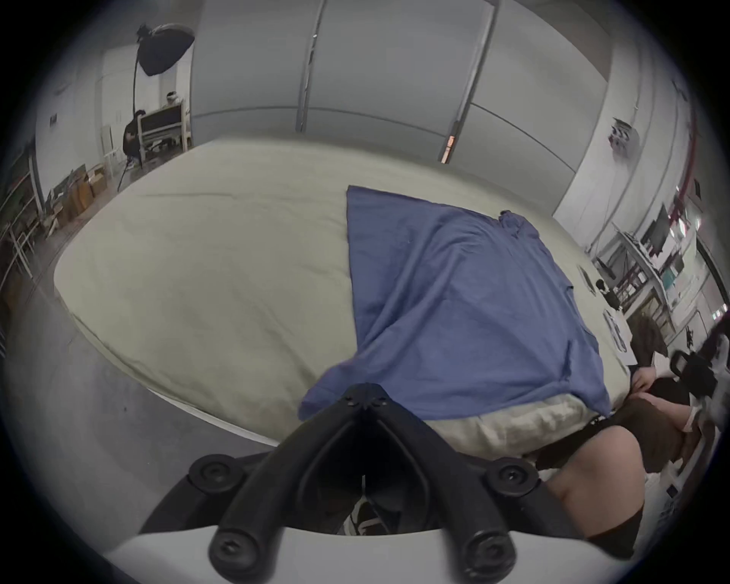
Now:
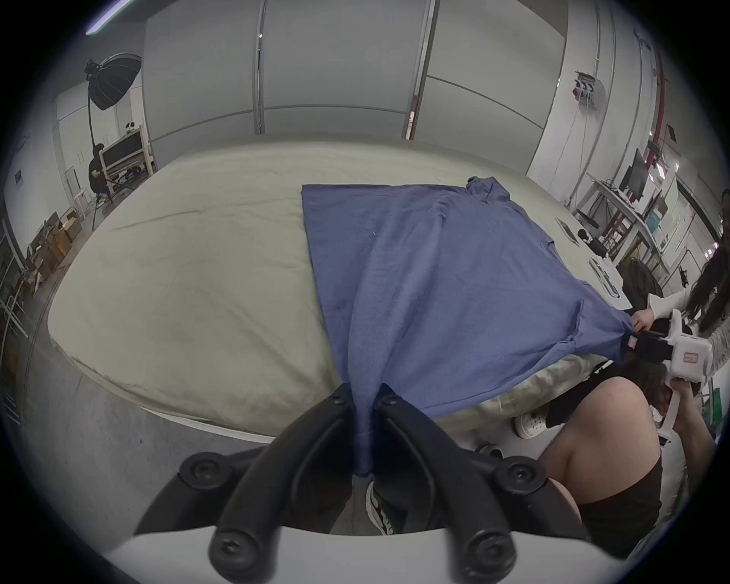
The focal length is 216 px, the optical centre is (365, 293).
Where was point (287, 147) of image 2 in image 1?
[327, 150]
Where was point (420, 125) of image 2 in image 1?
[457, 151]
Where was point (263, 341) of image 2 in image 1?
[284, 343]
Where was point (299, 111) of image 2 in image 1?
[342, 117]
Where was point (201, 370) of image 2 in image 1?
[212, 361]
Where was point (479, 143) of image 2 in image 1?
[511, 178]
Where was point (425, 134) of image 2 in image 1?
[461, 161]
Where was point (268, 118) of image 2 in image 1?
[311, 118]
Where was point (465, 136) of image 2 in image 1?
[499, 168]
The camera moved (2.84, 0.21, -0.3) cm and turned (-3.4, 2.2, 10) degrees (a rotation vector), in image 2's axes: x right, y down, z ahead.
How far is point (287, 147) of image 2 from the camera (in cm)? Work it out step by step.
Same point in image 1: (327, 150)
Lens distortion: too large to triangulate
Depth by eye ~ 61.2 cm
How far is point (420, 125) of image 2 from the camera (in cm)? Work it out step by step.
Same point in image 1: (457, 151)
Lens distortion: too large to triangulate
Depth by eye ~ 115.9 cm
